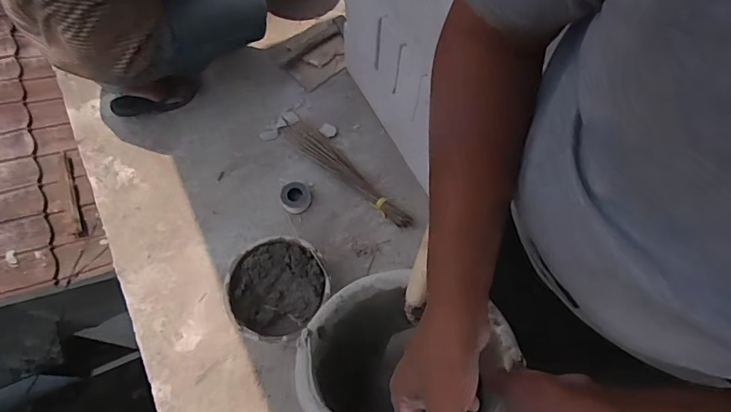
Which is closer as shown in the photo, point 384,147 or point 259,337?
point 259,337

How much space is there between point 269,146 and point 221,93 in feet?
0.789

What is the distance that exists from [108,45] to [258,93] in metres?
0.470

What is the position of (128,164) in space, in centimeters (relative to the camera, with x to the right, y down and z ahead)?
(-75.8, -13.3, 145.7)

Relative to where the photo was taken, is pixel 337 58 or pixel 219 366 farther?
pixel 337 58

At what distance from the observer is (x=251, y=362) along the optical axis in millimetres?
1202

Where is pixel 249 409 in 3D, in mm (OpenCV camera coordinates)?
(-296, 516, 1156)

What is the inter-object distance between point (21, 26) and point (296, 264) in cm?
95.6

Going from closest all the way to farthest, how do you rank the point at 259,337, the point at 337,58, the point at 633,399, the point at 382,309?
the point at 633,399, the point at 382,309, the point at 259,337, the point at 337,58

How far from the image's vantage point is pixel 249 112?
1.496 meters

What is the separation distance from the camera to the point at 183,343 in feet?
3.982

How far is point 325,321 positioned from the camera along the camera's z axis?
0.596 metres

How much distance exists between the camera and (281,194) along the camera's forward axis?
4.430 feet

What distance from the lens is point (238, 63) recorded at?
152.8 centimetres

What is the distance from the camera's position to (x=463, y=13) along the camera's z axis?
0.342m

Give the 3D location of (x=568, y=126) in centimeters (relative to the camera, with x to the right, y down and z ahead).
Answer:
(12.9, -5.0, 28.9)

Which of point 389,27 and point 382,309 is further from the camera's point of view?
point 389,27

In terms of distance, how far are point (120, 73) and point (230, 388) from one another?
87.2 cm

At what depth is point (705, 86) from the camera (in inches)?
6.73

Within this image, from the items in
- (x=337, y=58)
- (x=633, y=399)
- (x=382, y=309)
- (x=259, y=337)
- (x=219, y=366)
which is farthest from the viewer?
(x=337, y=58)

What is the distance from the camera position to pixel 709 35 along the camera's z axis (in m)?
0.161

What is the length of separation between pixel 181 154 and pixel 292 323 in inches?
26.76

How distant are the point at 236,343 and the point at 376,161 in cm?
67.0
